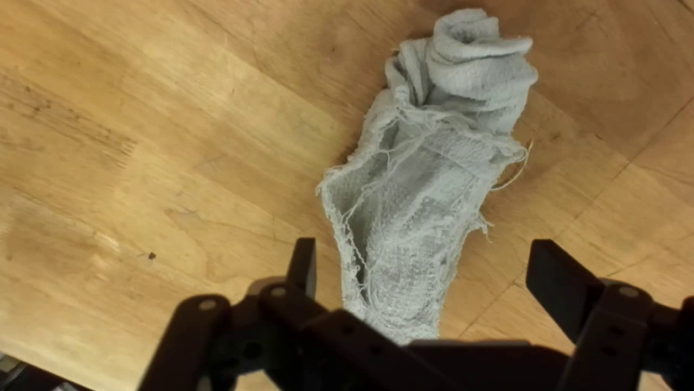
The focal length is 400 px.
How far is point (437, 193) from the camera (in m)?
0.20
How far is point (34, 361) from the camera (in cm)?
32.2
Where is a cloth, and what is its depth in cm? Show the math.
Location: (403, 196)
Endpoints: (360, 136), (484, 198)
Size in the image = sqrt((484 - 360)^2 + (198 - 136)^2) = 139 px
Physical size: about 7.4 cm
Depth = focal length * physical size / size in the image = 400 * 7.4 / 139 = 21.3 cm
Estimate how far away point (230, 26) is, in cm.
21.9
